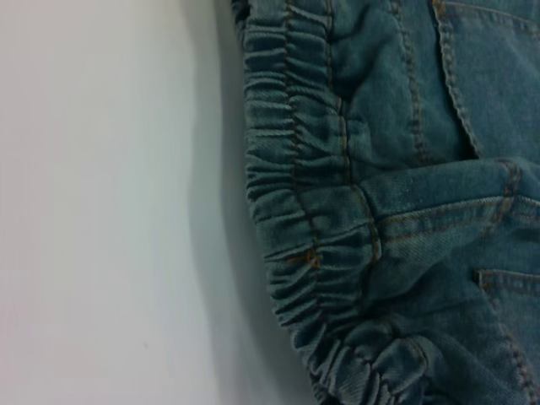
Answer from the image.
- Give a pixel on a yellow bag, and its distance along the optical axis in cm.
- No yellow bag in this image
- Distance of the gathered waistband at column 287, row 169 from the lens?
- 22.9 cm
